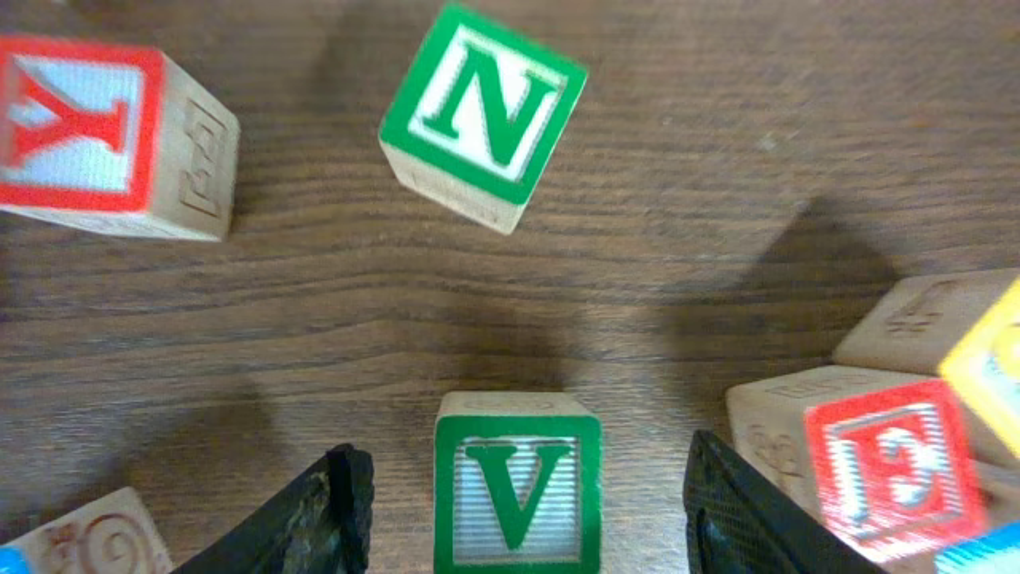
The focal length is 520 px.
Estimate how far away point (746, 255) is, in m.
0.130
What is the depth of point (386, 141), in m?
0.094
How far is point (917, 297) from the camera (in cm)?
11.9
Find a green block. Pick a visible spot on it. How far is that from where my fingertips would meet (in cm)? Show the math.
Where the fingertips would meet: pixel (505, 471), depth ≈ 9.5 cm
Green block: pixel (475, 118), depth ≈ 9.6 cm
Ahead = object depth − fingertip depth = 9.6 − 9.5 = 0.1 cm
Right of the fingertips ≈ -0.5 cm
Down from the fingertips ≈ -6.5 cm
Distance = √(ahead² + right² + down²) = √(0.1² + (-0.5)² + (-6.5)²) = 6.5 cm
